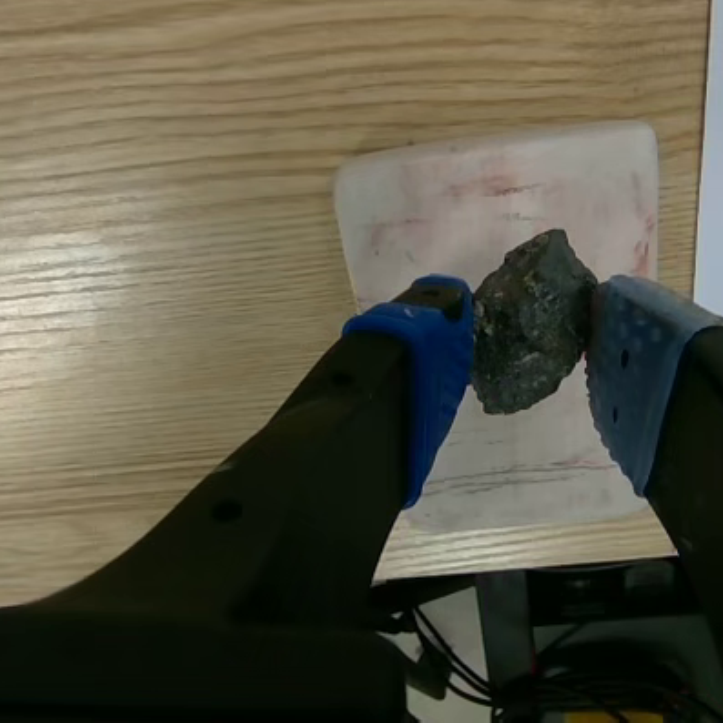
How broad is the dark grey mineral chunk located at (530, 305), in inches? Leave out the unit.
0.9
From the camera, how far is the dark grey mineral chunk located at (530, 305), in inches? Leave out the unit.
5.2
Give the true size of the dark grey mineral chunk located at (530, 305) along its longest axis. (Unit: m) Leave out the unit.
0.034
